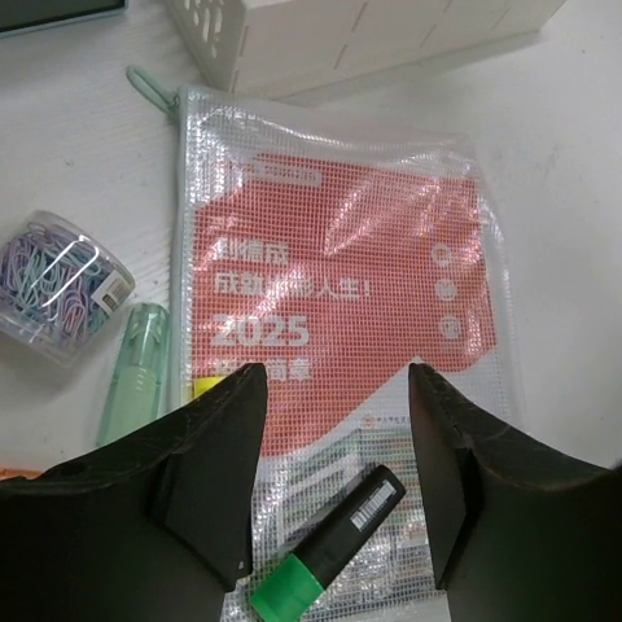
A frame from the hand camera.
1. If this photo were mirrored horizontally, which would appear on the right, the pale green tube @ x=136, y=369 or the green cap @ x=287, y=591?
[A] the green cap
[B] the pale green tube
[B] the pale green tube
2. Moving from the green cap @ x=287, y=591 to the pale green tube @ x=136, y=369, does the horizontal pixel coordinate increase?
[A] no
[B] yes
[A] no
